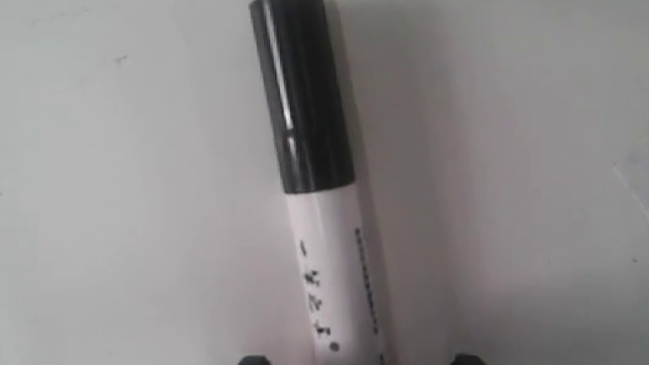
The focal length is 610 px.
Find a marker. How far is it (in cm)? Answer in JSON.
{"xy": [289, 20], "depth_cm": 10.5}
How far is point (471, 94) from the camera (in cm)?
12.1
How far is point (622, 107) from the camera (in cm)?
12.5
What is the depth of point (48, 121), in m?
0.11
